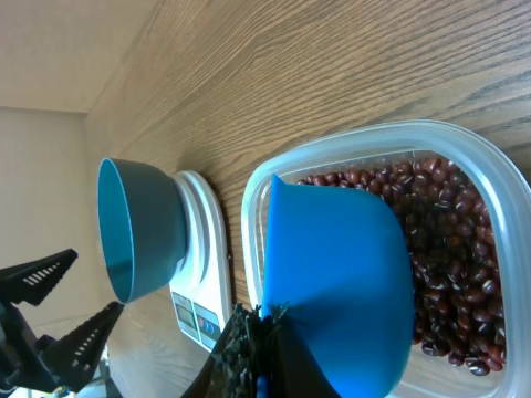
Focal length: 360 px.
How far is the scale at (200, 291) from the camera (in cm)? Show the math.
Physical size: about 21.5 cm
Edges: (190, 172), (205, 348)
Size in pixels = sqrt((205 - 190)^2 + (348 - 172)^2) = 177 px
Depth = focal length * physical size / size in pixels = 360 * 21.5 / 177 = 43.7 cm
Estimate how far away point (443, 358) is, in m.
0.185
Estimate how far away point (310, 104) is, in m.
0.276
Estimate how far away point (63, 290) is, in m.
1.083
